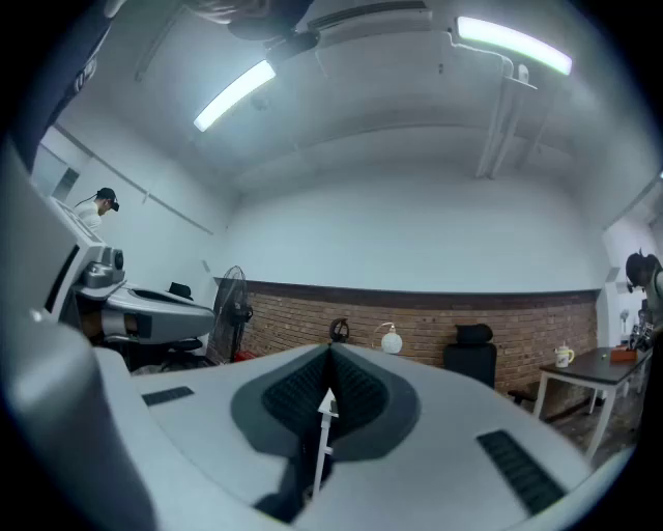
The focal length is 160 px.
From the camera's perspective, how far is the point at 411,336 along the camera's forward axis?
1.20 meters

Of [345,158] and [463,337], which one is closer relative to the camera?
[463,337]

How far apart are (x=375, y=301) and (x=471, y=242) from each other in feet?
3.45

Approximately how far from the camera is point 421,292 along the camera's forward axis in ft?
3.90

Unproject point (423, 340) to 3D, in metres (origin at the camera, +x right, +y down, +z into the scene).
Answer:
(0.775, 0.636, 1.154)

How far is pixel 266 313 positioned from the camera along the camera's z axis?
175.8 cm

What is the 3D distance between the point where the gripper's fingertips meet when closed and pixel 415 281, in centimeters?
130.2

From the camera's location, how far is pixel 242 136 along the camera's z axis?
5.506 feet

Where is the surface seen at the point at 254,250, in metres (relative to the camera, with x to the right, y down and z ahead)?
(-1.067, -0.214, 2.012)

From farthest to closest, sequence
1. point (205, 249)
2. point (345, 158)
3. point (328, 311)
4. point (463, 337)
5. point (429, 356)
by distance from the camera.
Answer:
point (205, 249) → point (345, 158) → point (328, 311) → point (429, 356) → point (463, 337)

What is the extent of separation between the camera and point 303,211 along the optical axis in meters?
1.95

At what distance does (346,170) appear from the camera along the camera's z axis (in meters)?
1.98

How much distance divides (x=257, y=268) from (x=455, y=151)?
2.88 m

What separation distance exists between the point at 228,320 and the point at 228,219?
2.23 metres

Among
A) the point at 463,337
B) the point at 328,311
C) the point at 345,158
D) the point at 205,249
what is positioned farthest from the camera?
the point at 205,249

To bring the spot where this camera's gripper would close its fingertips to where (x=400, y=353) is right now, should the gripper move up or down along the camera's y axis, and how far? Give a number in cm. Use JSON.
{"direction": "down", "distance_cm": 69.2}

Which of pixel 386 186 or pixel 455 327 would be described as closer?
pixel 455 327

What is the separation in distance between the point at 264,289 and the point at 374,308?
1351mm

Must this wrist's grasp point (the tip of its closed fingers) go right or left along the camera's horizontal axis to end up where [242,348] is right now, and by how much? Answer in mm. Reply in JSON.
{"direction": "left", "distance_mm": 1122}

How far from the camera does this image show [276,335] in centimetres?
161.6

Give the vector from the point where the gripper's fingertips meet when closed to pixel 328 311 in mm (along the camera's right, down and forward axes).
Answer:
(-26, 403, 1422)

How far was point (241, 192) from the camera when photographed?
8.819ft

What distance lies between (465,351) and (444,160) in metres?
2.12

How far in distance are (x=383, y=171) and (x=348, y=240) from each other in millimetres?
1064

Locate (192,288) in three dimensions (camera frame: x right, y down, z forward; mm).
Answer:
(-2153, 350, 1925)

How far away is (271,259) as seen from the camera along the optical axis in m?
1.83

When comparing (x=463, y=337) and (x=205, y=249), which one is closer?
(x=463, y=337)
